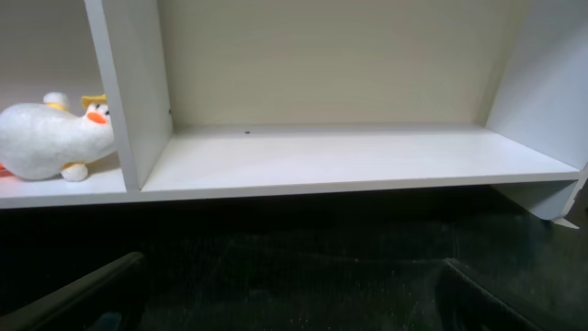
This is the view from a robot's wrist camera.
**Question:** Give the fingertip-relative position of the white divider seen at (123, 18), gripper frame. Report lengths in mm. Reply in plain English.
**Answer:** 158 mm to the left, 65 mm up and 227 mm forward in the gripper frame.

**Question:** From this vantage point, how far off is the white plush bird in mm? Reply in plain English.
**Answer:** 283 mm from the camera.

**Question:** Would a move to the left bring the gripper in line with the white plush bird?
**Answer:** Yes

